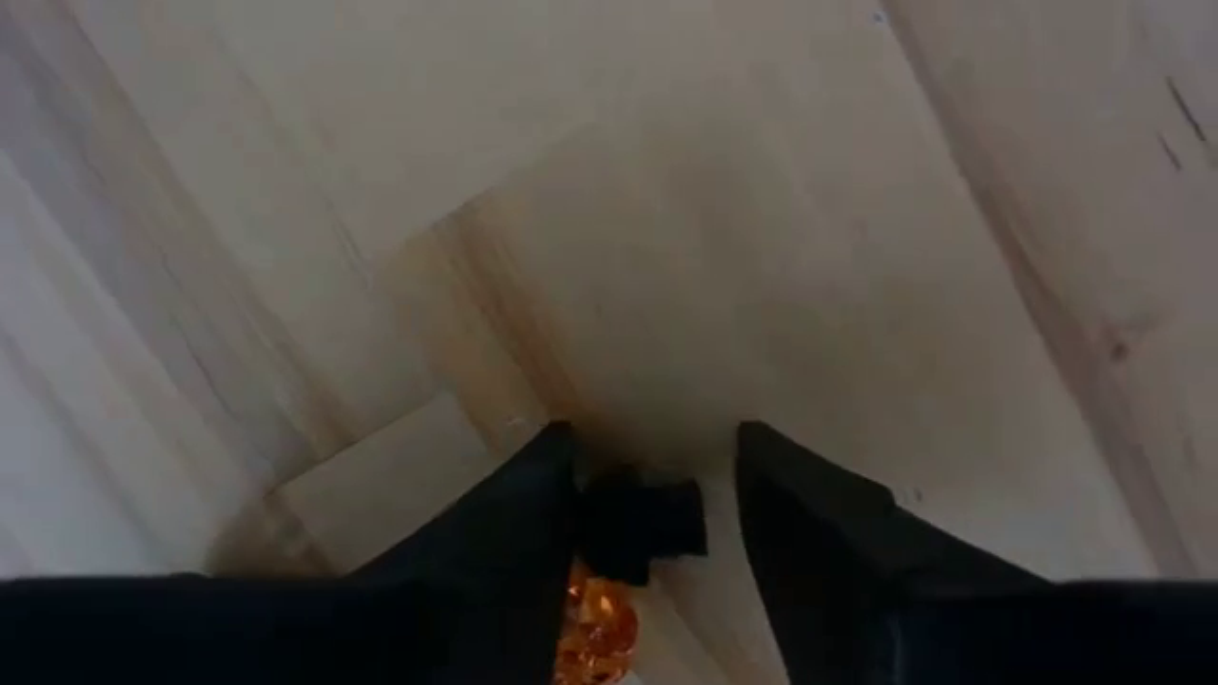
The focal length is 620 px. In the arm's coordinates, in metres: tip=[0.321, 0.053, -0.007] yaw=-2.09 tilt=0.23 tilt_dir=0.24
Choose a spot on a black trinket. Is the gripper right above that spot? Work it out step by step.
Black trinket: pixel (638, 524)
Going straight down, the gripper lands at: (670, 455)
Gap right in the image ~ -0.004 m
Gap up in the image ~ -0.007 m
Image right, in the arm's axes = (cos(yaw), sin(yaw)) = (cos(-2.09), sin(-2.09)) = (-0.496, -0.868)
Image up, in the arm's axes = (-sin(yaw), cos(yaw)) = (0.868, -0.496)
Move = gap right * image right + gap up * image up = -0.004 * (-0.496, -0.868) + (-0.007) * (0.868, -0.496) = (-0.004, 0.007) m
Target = tip + move = (0.321, 0.053) + (-0.004, 0.007) = (0.317, 0.060) m
Length of the move = sqrt((-0.004)**2 + 0.007**2) = 0.008 m
Lined up (within 0.02 m)? 0.008 < 0.02, so yes
